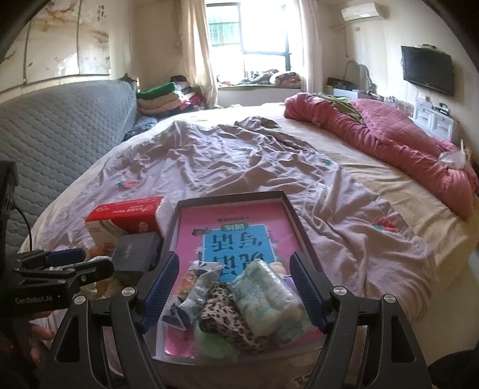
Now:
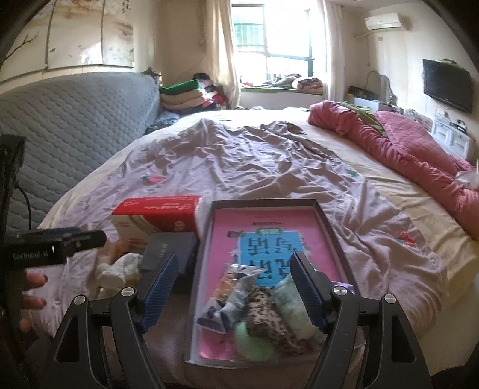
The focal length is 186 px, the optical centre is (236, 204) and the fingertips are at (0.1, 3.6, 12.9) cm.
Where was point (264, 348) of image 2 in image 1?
[221, 344]
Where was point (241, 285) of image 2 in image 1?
[201, 281]
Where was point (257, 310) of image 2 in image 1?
[209, 305]
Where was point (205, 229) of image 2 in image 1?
[170, 229]
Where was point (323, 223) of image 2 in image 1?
[291, 215]
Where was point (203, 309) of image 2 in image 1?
[167, 306]
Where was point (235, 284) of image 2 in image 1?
[196, 281]
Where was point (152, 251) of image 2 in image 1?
[119, 252]
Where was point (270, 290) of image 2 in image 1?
[230, 285]
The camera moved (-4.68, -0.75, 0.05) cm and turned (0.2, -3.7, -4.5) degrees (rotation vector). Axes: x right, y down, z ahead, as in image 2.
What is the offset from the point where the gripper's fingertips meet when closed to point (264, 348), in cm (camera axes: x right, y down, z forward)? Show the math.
Same point in image 1: (221, 344)
Lens distortion: too large to triangulate
Depth by eye ≈ 14.8 cm
Right of the camera ≈ 2.9 cm
Down from the camera ≈ 14.9 cm
Offset = (right, down, depth) - fingertips = (2.9, 14.9, 14.8) - (0.1, 3.6, 12.9) = (2.8, 11.3, 1.9) cm
Is that point where the fingertips would close? no
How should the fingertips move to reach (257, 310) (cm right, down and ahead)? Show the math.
Same point in image 1: (209, 305)
Lens distortion: too large to triangulate
Depth by eye ≈ 17.0 cm
Right of the camera ≈ 2.3 cm
Down from the camera ≈ 11.0 cm
Offset = (right, down, depth) - fingertips = (2.3, 11.0, 17.0) - (0.1, 3.6, 12.9) = (2.2, 7.4, 4.1) cm
Is that point where the fingertips would close? no
